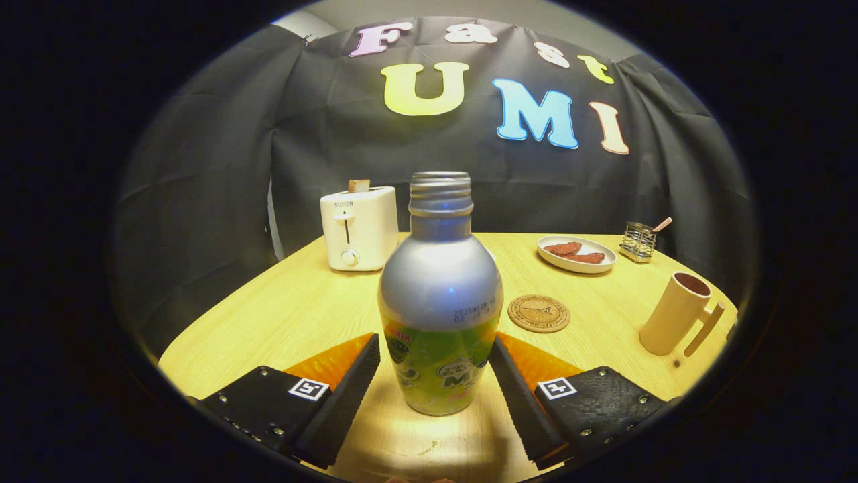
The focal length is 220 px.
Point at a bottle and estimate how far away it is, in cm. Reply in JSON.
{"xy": [439, 286], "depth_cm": 8.4}
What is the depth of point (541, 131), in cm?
56.9
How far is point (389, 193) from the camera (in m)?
0.384
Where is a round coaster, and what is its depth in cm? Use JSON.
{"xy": [537, 312], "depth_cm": 24.8}
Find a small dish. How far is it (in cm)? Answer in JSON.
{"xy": [591, 247], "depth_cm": 44.2}
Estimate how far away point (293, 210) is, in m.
0.654
